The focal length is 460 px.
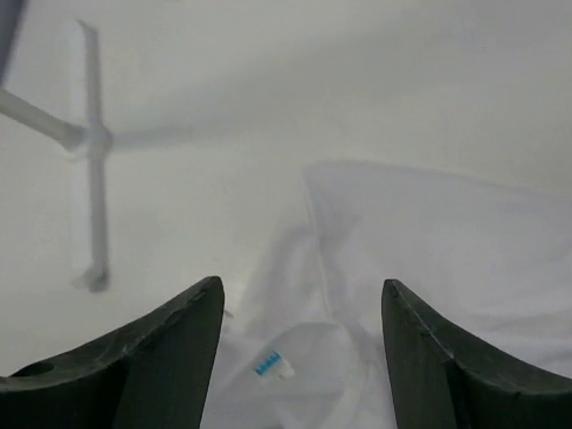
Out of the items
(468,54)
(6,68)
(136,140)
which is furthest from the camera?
(6,68)

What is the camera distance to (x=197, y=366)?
11.8cm

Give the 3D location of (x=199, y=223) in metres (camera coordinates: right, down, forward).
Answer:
(-0.092, 0.010, 0.499)

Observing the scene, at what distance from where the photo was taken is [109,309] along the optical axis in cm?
52.0

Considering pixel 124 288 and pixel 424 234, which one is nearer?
pixel 424 234

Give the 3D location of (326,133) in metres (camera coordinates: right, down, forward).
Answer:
(0.041, -0.081, 0.463)

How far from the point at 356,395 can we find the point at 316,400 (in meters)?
0.034

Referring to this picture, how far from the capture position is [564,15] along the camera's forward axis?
15.47 inches

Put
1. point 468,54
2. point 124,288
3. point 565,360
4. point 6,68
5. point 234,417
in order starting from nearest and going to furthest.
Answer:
point 565,360 → point 234,417 → point 468,54 → point 124,288 → point 6,68

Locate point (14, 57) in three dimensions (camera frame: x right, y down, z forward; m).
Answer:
(-0.412, -0.238, 0.731)

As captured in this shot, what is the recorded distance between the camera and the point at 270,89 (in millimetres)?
508

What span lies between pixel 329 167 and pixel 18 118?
1.118 feet

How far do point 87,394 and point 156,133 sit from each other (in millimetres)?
527

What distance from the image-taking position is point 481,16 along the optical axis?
42.7 cm

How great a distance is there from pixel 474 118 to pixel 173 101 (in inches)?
13.66

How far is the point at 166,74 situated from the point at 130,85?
56 millimetres

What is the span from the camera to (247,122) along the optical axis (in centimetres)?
50.9

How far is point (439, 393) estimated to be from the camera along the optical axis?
0.245 ft

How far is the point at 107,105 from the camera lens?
2.008ft

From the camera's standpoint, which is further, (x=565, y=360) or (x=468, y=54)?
(x=468, y=54)

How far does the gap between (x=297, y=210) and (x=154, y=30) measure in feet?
1.105

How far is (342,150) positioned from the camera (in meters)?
0.450

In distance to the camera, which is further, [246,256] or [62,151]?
[62,151]
